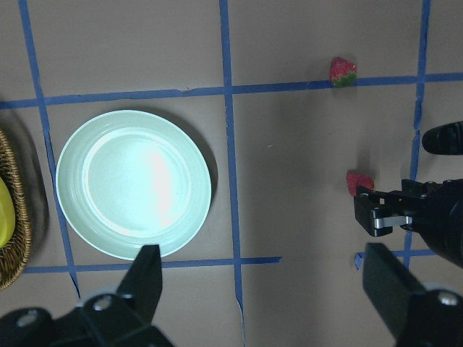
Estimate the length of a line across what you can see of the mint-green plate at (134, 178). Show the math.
Real size ≈ 19.6 cm
Edge pixels: (56, 192), (209, 175)
Apparent size = sqrt((209 - 56)^2 + (192 - 175)^2) = 154 px
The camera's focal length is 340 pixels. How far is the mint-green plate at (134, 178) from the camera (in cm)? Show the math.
Depth = focal length * real size / apparent size = 340 * 19.6 / 154 = 43.3 cm
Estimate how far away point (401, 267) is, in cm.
12.3
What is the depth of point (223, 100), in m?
0.425
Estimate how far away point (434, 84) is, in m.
0.418
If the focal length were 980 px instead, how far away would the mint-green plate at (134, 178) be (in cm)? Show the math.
Depth = focal length * real size / apparent size = 980 * 19.6 / 154 = 124.7 cm
